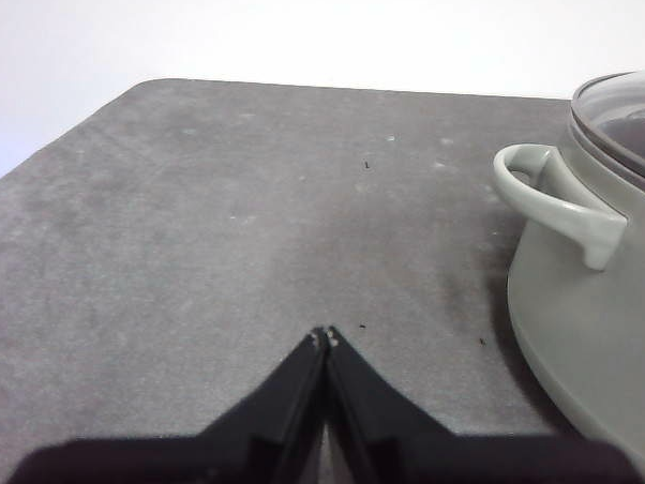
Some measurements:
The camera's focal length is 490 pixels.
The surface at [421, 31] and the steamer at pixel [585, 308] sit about sixty centimetres from each other.
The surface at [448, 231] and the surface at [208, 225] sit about twenty centimetres from each other.
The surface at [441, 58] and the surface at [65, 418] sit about sixty-seven centimetres from each other.
